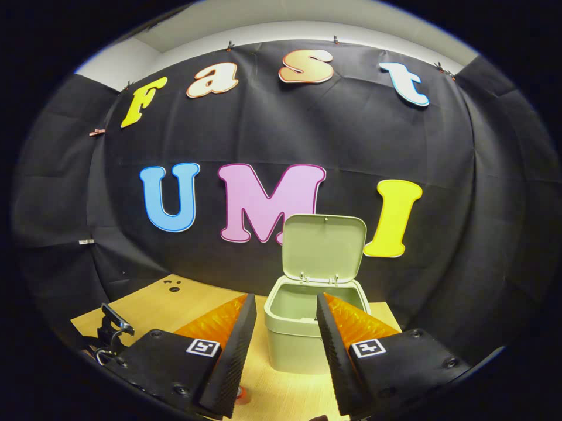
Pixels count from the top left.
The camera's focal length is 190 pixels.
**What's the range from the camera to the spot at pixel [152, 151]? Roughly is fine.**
63 cm

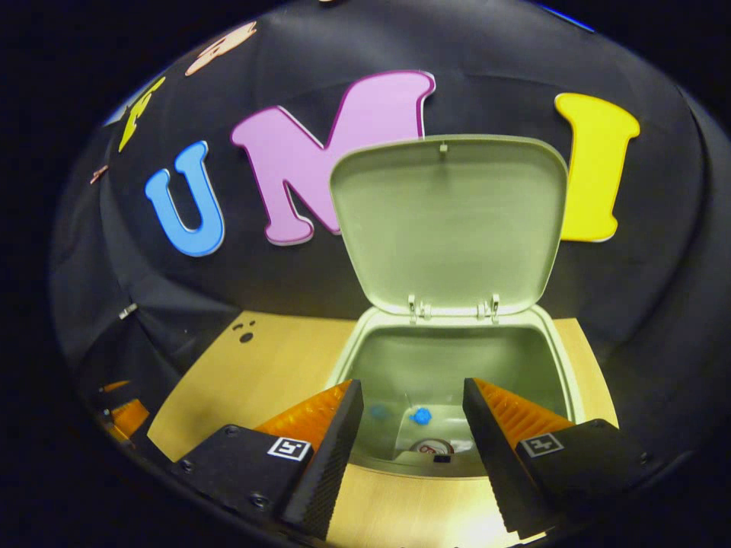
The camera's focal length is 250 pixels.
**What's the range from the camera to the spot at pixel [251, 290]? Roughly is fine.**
67 cm

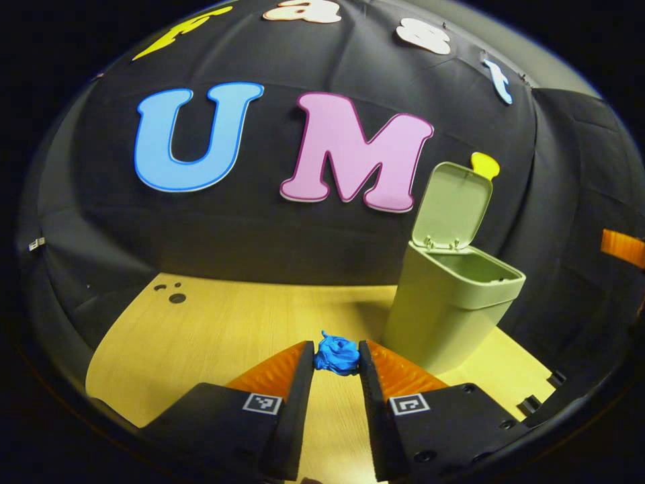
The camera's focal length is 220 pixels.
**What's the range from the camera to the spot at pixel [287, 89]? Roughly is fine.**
37 cm

